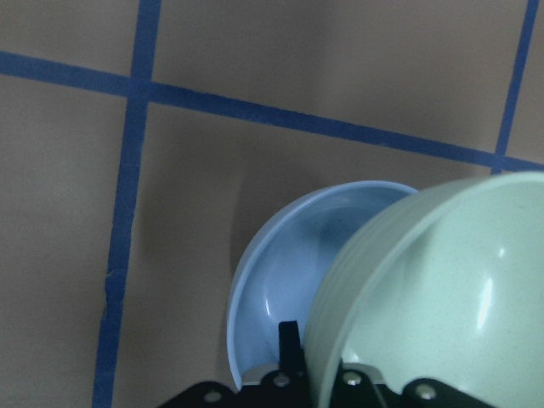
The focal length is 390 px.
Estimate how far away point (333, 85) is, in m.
0.227
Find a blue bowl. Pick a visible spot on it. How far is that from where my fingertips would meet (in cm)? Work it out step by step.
Where the fingertips would meet: at (304, 346), depth ≈ 16.0 cm
Blue bowl: at (284, 263), depth ≈ 22.1 cm
Forward = object depth - fingertip depth = 22.1 - 16.0 = 6.1 cm
Right of the fingertips ≈ -0.7 cm
Down from the fingertips ≈ -2.5 cm
Total distance = sqrt(forward^2 + right^2 + down^2) = sqrt(6.1^2 + (-0.7)^2 + (-2.5)^2) = 6.6 cm
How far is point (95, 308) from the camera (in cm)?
20.5
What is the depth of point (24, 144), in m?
0.182
